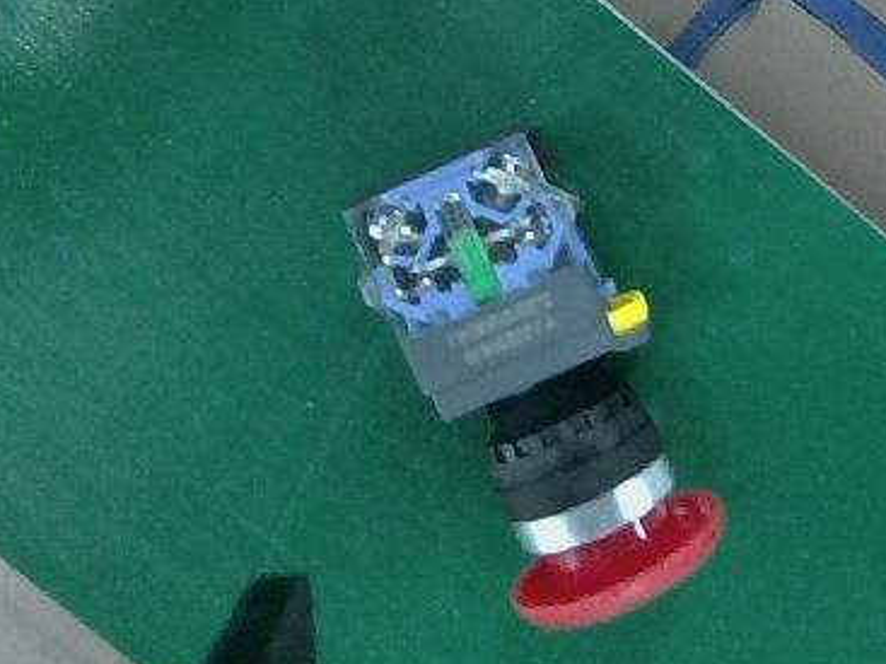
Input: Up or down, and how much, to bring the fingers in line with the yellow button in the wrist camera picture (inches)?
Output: up: 1.3
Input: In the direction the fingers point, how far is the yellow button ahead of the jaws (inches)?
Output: 1.5
